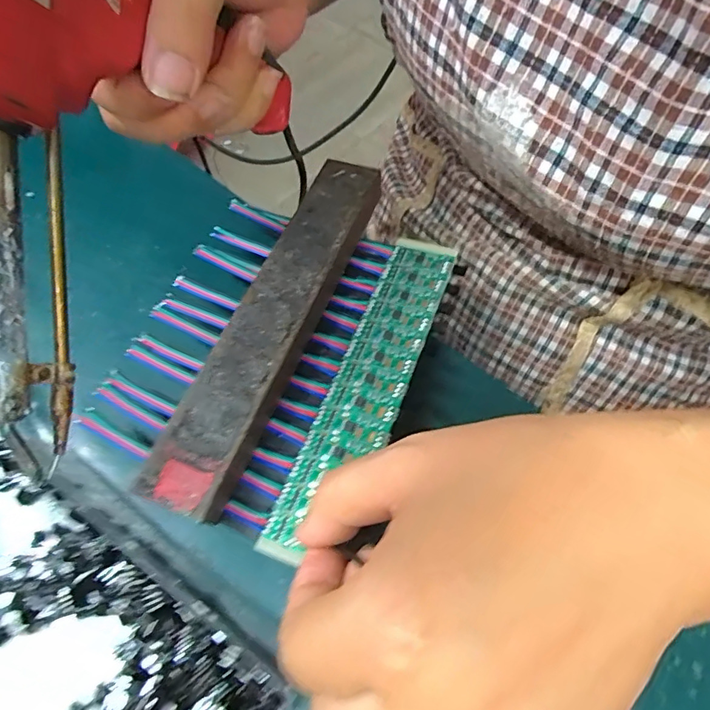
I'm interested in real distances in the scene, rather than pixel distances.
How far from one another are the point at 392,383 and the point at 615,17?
0.149m

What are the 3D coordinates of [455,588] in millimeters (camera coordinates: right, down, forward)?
(23, 53, 109)

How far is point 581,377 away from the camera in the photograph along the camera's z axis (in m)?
0.274

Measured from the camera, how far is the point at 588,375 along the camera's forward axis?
272 mm

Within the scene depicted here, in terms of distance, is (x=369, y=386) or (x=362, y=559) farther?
(x=369, y=386)

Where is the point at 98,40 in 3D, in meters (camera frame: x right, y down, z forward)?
(-0.081, -0.099, 0.152)

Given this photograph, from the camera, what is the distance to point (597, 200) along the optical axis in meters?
0.174

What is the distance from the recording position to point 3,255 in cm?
13.8

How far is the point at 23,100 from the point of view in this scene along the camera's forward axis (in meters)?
0.131

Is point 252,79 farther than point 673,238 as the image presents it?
Yes

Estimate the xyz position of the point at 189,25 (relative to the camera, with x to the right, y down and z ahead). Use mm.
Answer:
(-56, -112, 165)

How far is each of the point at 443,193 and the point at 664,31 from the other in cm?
16.7

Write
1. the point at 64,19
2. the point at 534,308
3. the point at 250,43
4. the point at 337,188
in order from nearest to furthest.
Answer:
1. the point at 64,19
2. the point at 250,43
3. the point at 337,188
4. the point at 534,308

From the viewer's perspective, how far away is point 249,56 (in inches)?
7.96

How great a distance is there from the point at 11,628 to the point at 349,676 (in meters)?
0.151

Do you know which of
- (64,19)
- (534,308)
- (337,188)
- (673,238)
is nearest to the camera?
(64,19)

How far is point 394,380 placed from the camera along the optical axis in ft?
0.707

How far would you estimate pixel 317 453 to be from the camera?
202mm

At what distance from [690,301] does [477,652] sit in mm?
204

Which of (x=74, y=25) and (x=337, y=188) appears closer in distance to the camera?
(x=74, y=25)

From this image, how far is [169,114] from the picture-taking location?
190mm

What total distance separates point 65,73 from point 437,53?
13.8 cm
